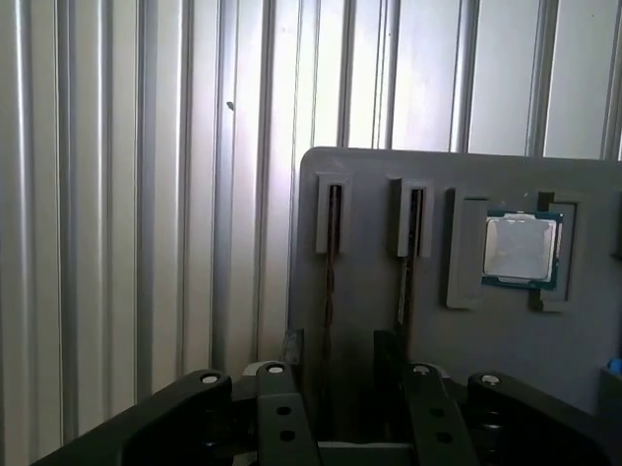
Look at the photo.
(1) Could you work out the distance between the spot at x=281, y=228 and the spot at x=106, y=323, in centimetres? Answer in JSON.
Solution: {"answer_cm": 10.6}
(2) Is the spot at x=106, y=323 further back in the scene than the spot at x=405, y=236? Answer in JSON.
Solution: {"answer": true}
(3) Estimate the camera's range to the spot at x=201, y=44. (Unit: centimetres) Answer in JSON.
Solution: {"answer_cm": 19.3}
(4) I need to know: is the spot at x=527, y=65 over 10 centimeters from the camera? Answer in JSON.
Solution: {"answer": true}
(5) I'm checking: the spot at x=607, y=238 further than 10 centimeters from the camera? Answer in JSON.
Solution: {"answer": true}
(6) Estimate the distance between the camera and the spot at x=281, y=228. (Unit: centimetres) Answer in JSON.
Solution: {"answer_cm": 20.0}
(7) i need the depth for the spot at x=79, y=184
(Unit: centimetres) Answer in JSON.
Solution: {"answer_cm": 19.8}
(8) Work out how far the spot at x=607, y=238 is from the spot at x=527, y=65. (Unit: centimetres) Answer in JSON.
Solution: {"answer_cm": 9.5}
